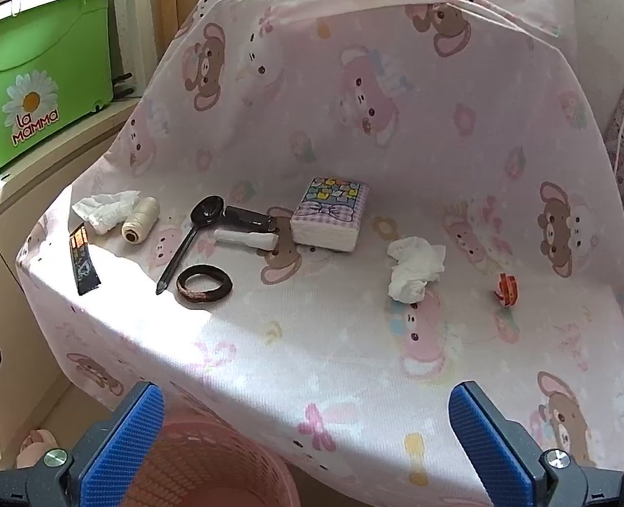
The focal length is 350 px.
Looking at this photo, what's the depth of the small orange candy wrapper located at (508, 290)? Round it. 23 centimetres
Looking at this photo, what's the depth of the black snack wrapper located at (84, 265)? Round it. 26 centimetres
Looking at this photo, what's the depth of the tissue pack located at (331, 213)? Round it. 27 centimetres
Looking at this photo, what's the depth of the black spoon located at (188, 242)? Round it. 28 centimetres
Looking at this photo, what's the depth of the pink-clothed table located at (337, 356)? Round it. 21 centimetres
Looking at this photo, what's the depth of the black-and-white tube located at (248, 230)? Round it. 30 centimetres
